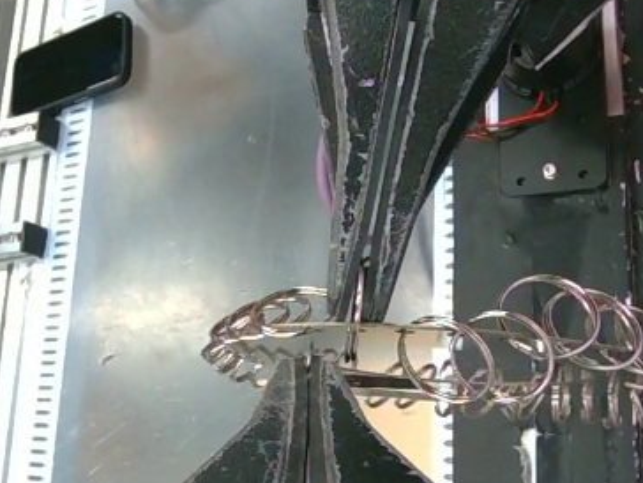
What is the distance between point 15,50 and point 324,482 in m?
0.813

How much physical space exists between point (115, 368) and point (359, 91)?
539mm

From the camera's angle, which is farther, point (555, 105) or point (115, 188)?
point (115, 188)

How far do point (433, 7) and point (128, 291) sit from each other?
55.5 centimetres

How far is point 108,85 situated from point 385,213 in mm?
611

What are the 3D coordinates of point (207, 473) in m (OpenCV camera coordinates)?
(-0.014, 0.028, 0.090)

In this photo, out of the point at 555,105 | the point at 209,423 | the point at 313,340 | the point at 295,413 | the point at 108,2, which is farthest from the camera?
the point at 108,2

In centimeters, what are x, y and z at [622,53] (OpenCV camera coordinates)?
(20.4, -12.6, 52.3)

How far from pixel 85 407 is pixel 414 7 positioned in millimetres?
576

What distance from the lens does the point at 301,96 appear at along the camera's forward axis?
62.7 cm

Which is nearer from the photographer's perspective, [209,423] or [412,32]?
[412,32]

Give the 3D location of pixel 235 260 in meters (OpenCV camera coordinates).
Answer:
(-0.069, 0.016, 0.612)

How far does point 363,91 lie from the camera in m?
0.147

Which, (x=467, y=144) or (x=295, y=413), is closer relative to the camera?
(x=295, y=413)

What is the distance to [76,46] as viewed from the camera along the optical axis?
74.1 centimetres

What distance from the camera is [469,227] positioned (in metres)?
0.529

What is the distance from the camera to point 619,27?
527mm

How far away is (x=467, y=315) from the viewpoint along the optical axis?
1.686ft

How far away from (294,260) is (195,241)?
98mm

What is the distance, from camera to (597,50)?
20.43 inches

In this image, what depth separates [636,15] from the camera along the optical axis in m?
0.527

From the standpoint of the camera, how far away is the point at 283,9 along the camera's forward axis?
65.9cm

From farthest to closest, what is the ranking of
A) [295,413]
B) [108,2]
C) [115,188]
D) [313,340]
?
[108,2], [115,188], [313,340], [295,413]
